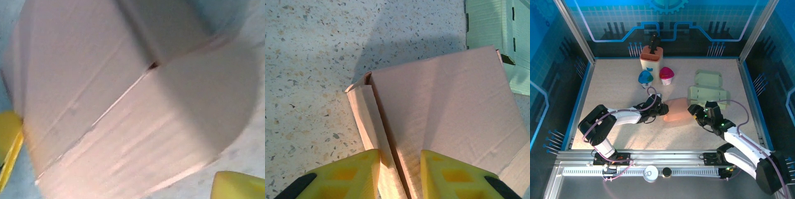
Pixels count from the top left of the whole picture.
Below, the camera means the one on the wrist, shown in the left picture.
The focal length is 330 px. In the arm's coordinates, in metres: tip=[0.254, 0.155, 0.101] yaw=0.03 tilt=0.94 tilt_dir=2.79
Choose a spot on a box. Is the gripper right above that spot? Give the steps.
Box: at (108, 73)
Going straight down, the gripper lands at: (188, 150)
Offset right in the image ~ -0.041 m
Offset up in the image ~ 0.024 m
Image right, in the arm's axes = (cos(yaw), sin(yaw)) = (cos(0.03), sin(0.03)) = (1.000, 0.030)
Image up, in the arm's axes = (-sin(yaw), cos(yaw)) = (-0.030, 1.000)
Move = offset right * image right + offset up * image up = -0.041 * (1.000, 0.030) + 0.024 * (-0.030, 1.000) = (-0.042, 0.023) m
Goal = tip + move = (0.254, 0.155) + (-0.042, 0.023) = (0.212, 0.178) m
Length of the move = sqrt((-0.042)**2 + 0.023**2) = 0.048 m
Lined up (within 0.02 m)? 0.048 >= 0.02, so no
